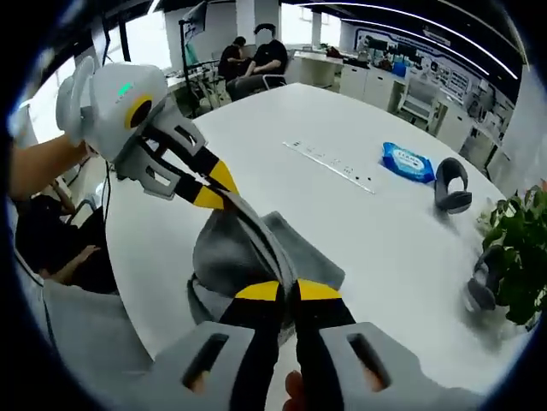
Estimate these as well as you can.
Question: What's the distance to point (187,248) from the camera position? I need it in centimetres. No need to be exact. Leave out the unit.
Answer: 30

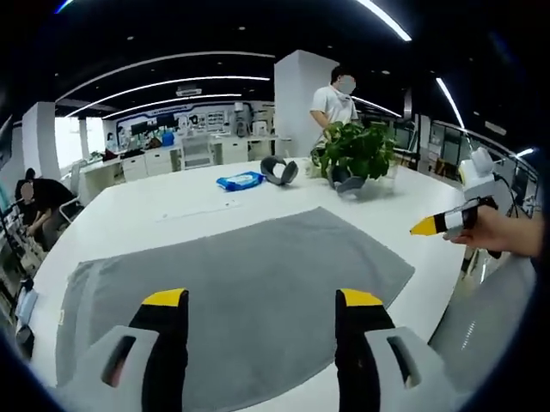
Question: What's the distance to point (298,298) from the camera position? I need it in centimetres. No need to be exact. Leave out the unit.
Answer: 26

